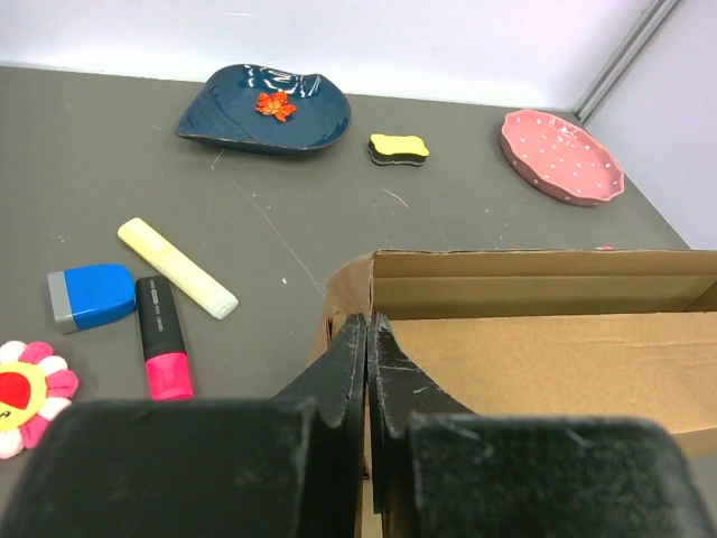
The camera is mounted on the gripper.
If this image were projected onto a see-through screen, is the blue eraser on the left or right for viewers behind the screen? right
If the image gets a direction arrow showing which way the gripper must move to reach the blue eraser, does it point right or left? left
